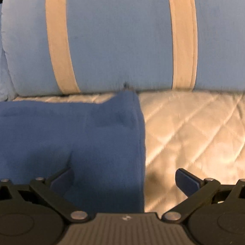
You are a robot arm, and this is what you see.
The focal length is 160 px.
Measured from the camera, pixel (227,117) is 22 centimeters away.
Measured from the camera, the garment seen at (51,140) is 19 centimeters away.
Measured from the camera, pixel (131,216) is 6 centimeters away.
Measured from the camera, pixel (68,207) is 6 centimeters away.
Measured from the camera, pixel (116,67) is 26 centimeters away.
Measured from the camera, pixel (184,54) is 23 centimeters away.
